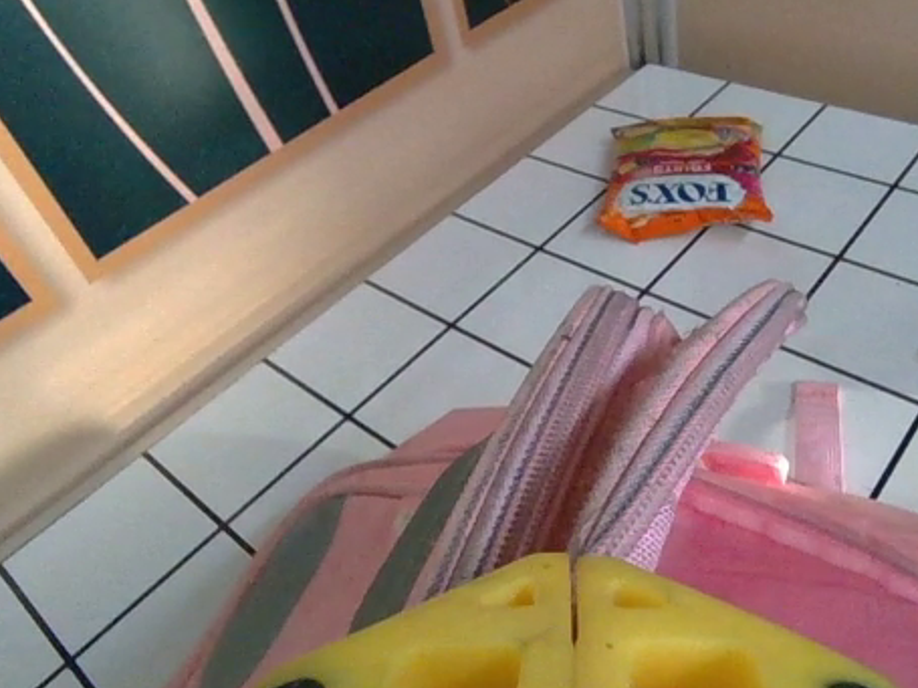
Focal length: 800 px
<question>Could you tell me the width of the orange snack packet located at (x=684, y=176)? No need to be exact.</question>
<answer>around 12 cm</answer>
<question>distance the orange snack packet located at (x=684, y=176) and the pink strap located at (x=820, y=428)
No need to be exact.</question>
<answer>around 23 cm</answer>
